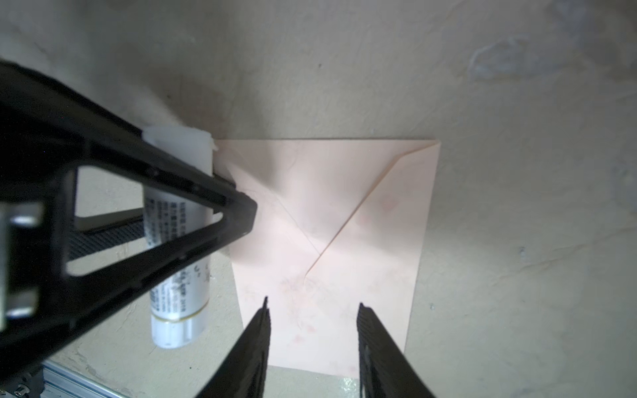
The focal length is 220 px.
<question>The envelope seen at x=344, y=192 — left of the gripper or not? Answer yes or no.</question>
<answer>No</answer>
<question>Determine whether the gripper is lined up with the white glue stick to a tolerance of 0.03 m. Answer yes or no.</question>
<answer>No</answer>
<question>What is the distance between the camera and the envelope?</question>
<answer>0.114 m</answer>
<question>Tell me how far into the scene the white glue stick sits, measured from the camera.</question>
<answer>0.095 m</answer>
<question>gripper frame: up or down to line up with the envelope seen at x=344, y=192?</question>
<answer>Up</answer>
